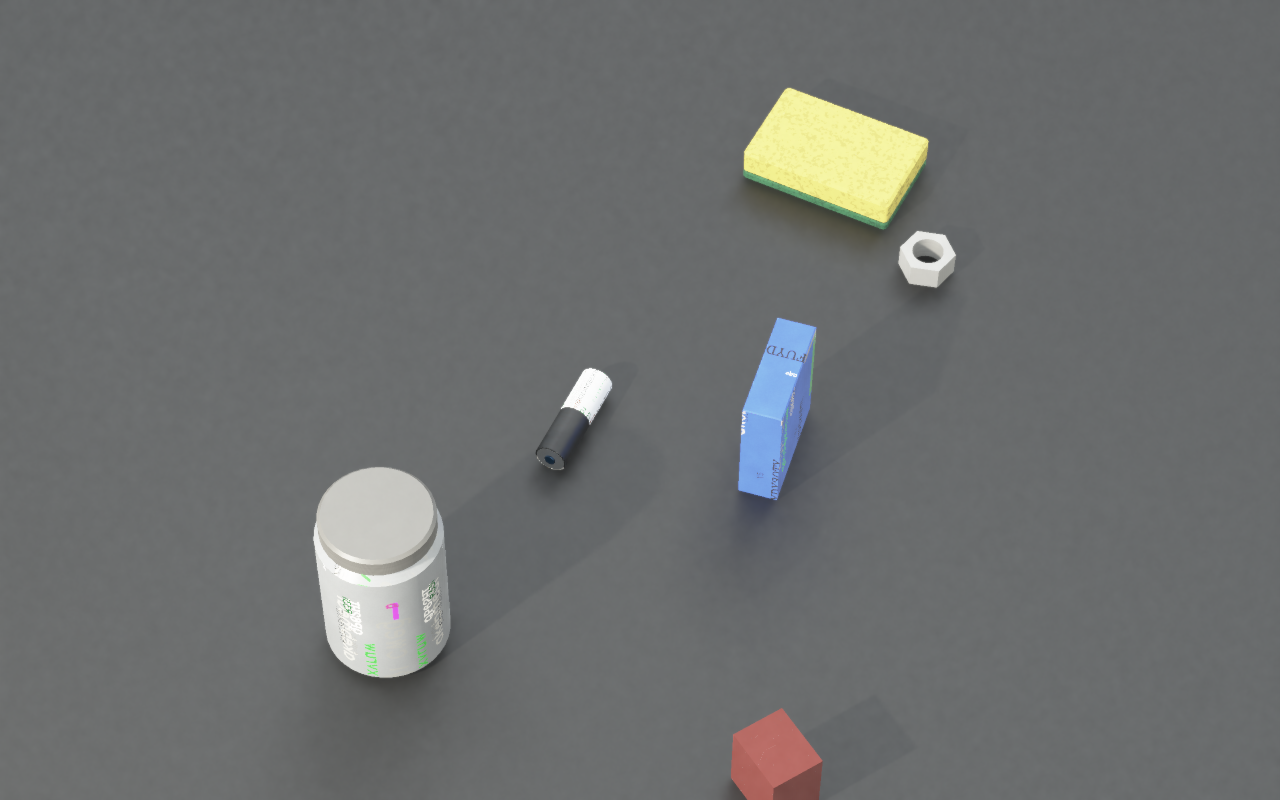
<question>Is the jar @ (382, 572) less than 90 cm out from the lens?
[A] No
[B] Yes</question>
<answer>A</answer>
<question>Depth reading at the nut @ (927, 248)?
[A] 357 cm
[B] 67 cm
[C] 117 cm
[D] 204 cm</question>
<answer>D</answer>
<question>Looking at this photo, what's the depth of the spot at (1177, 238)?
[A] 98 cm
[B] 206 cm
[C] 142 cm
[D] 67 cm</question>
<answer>B</answer>
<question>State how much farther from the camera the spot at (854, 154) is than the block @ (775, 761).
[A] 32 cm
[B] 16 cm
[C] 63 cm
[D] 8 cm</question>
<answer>A</answer>
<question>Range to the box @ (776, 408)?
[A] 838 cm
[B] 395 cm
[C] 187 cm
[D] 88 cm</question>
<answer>C</answer>
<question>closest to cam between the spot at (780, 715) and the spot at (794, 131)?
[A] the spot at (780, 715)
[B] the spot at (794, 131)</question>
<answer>A</answer>
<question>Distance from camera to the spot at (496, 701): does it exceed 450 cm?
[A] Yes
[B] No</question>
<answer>B</answer>
